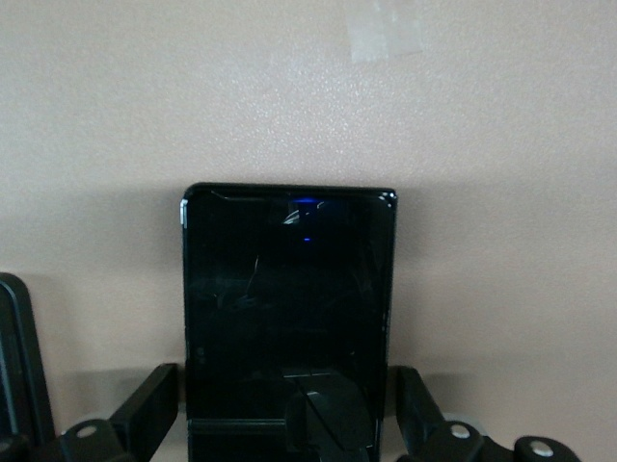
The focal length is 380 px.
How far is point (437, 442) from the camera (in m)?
0.100
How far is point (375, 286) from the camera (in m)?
0.127
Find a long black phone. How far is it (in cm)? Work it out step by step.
Position in the image: (289, 308)
Endpoints: (185, 322), (388, 322)
Size in the image = 388 - 185 = 203 px
True size ≈ 7.0 cm
Depth = focal length · true size / size in the image = 380 · 7.0 / 203 = 13.1 cm
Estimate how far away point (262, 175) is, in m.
0.131
